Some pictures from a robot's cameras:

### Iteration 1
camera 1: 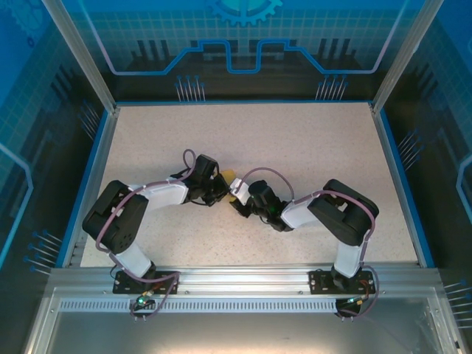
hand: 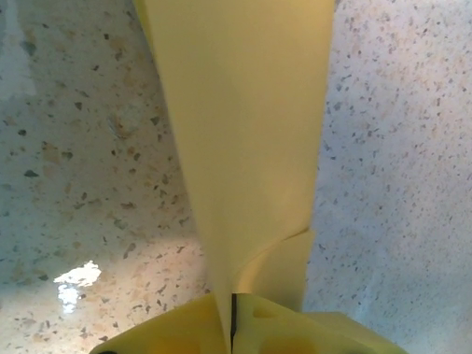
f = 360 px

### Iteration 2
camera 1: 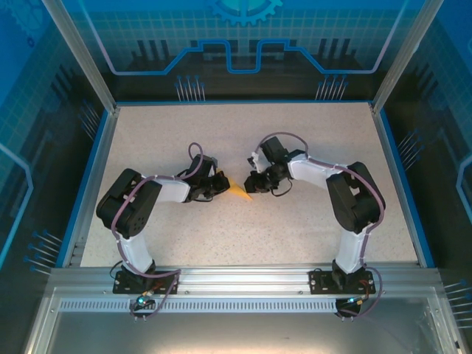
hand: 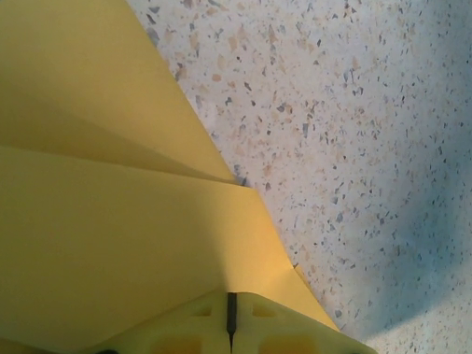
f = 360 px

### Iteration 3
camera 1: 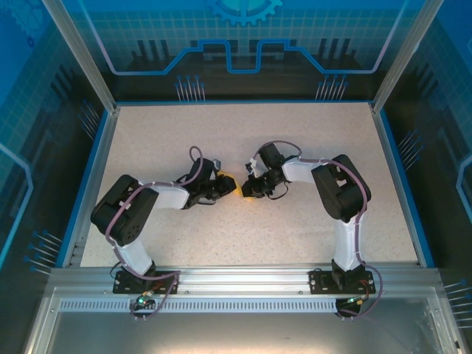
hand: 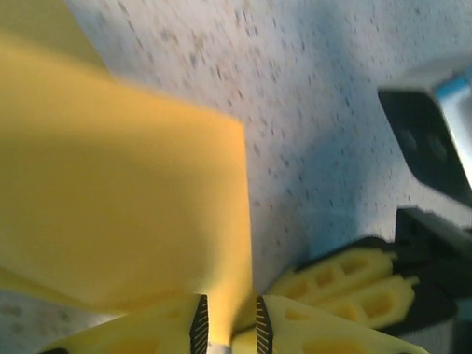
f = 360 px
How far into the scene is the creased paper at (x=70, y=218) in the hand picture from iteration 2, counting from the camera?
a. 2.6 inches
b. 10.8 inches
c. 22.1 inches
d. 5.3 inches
a
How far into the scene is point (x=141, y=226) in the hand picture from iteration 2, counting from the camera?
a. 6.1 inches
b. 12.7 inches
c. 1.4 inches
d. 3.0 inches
d
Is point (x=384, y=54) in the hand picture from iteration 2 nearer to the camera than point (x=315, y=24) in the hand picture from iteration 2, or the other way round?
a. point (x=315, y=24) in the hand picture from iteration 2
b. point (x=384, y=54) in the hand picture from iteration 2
a
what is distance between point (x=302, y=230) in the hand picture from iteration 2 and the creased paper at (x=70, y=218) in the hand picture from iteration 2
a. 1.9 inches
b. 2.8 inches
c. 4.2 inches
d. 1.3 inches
b
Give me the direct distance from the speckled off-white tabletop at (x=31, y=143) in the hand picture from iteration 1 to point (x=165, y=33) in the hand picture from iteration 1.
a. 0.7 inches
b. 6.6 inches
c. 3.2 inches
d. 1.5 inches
d
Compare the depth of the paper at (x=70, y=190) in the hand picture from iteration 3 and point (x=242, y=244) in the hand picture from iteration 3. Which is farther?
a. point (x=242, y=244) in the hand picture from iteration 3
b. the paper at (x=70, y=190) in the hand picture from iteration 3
a
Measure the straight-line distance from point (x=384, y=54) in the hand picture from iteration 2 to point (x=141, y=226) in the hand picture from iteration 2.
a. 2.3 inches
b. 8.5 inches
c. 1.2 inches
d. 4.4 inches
d
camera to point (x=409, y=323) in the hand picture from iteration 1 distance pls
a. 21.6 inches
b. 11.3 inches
b
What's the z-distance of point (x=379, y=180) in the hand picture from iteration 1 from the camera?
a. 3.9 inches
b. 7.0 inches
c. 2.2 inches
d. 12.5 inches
b
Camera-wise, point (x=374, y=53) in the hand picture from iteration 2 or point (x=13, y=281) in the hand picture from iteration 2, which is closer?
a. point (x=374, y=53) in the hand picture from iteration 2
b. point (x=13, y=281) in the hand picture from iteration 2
b
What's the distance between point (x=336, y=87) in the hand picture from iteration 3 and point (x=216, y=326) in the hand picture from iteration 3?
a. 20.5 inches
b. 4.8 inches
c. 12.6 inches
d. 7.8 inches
b
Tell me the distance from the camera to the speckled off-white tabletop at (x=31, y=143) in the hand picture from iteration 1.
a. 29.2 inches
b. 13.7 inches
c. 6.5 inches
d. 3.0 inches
d
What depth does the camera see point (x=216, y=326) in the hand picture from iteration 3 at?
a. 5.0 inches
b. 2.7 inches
a
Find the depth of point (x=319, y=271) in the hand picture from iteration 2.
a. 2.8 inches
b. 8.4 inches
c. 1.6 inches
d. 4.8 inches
d
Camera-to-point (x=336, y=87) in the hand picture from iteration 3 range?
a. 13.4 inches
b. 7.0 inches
b
